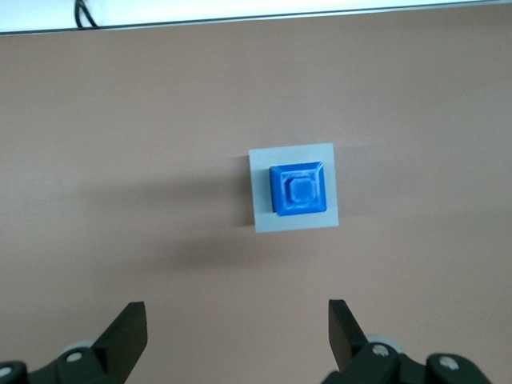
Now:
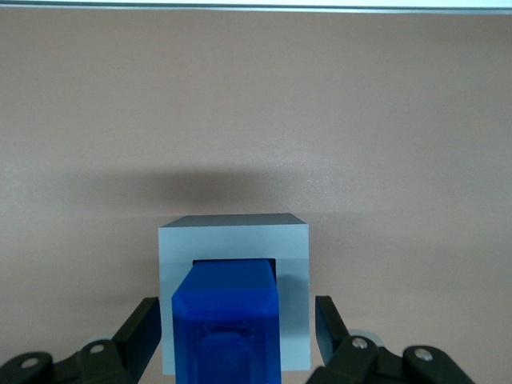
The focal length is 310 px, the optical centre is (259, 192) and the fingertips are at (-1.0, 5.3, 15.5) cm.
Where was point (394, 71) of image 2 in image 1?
[381, 51]
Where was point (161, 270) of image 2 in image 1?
[251, 171]
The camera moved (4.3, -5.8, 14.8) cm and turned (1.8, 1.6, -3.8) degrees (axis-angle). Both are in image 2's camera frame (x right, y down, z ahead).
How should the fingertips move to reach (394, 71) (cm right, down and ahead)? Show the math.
Match in image 1: (381, 51)
Lens distortion: small
Without the rotation = (381, 51) rotated by (-1.8, -1.6, 3.8) degrees = (378, 72)
Shift in x = 378 − 394 = -16 px
Pixels from centre = 378 − 259 = 119 px
Depth = (focal length × move right − pixels from centre × move ahead) / shift = (310 × 4.3 − 119 × 14.8) / (-16) = (1333 − 1761.2) / (-16) = -428.2 / (-16) = 26.8 cm
Right of the camera ≈ 11.9 cm
Down from the camera ≈ -10.6 cm
Offset = (right, down, depth) − fingertips = (11.9, -10.6, 26.8) − (-1.0, 5.3, 15.5) = (12.9, -15.9, 11.3) cm
Is that point where the fingertips would close? no
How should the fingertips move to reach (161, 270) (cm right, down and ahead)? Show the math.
Match in image 1: (251, 171)
Lens distortion: small
Without the rotation = (251, 171) rotated by (-1.8, -1.6, 3.8) degrees = (243, 180)
Shift in y = 180 − 270 = -90 px
Pixels from centre = 180 − 192 = -12 px
Depth = (focal length × move down − pixels from centre × move ahead) / shift = (310 × (-5.8) − (-12) × 14.8) / (-90) = (-1798 − (-177.6)) / (-90) = -1620.4 / (-90) = 18.0 cm
Right of the camera = (x − centre x) × depth / focal length = (161 − 259) × 18.0 / 310 = -5.7 cm
Down from the camera = (y − centre y) × depth / focal length = (270 − 192) × 18.0 / 310 = 4.5 cm
Offset = (right, down, depth) − fingertips = (-5.7, 4.5, 18.0) − (-1.0, 5.3, 15.5) = (-4.7, -0.8, 2.5) cm
Is that point where the fingertips would close? no
